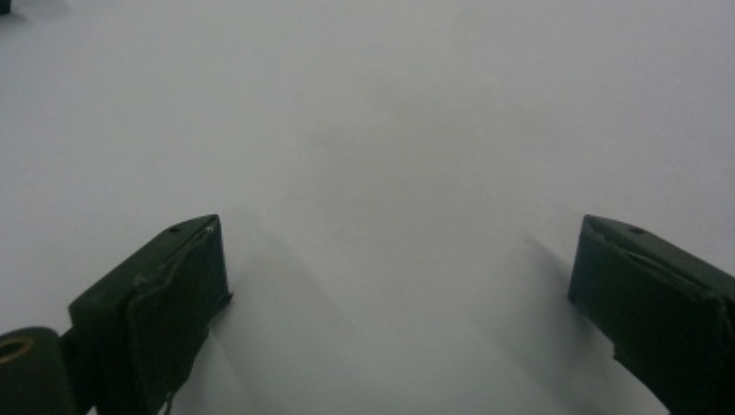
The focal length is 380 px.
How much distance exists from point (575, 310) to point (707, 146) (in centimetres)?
8.1

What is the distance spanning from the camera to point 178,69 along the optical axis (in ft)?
0.459

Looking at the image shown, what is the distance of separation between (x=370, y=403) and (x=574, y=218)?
80mm

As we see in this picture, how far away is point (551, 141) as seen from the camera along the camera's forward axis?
12.8 centimetres

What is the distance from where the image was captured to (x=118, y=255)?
97 mm

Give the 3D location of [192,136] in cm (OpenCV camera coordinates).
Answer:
(-5.9, -2.4, 12.7)

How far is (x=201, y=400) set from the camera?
93mm

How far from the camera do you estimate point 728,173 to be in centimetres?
12.3

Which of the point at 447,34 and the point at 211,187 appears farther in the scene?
the point at 447,34

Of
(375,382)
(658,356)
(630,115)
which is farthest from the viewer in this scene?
(630,115)

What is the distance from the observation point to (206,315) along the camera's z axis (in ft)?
0.258

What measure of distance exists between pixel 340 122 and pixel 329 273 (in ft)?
0.173

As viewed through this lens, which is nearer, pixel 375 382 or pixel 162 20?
pixel 375 382

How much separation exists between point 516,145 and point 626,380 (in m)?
0.073

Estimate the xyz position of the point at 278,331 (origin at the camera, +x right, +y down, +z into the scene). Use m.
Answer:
(-0.024, 0.033, 0.101)

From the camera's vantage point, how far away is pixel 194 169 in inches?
4.79

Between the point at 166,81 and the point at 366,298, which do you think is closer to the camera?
the point at 366,298

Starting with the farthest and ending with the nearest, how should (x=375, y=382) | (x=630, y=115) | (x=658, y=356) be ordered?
(x=630, y=115)
(x=375, y=382)
(x=658, y=356)

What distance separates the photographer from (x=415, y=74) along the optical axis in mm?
140

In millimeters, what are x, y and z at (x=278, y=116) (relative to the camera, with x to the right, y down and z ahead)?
(-30, -31, 131)

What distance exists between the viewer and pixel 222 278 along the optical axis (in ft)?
0.282

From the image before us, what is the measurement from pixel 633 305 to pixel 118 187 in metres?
0.138
